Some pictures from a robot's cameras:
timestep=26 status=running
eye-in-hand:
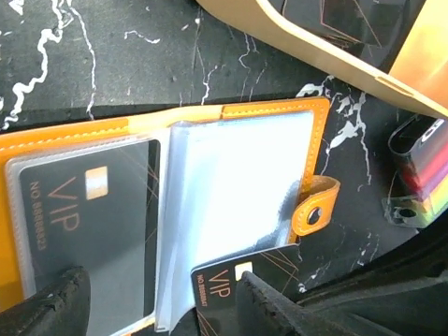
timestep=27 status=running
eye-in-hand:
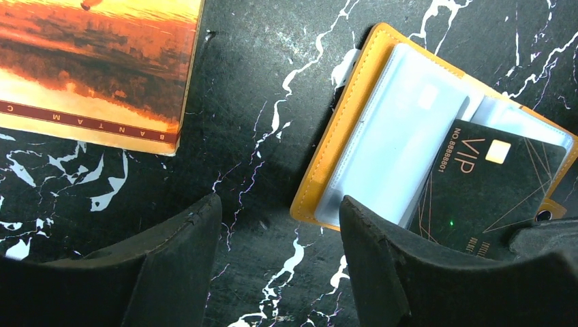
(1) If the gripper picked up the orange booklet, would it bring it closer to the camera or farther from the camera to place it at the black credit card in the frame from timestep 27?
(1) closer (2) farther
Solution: 2
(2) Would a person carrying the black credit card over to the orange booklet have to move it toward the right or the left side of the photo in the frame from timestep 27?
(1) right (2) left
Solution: 2
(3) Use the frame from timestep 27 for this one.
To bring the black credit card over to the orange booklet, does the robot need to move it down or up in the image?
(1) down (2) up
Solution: 2
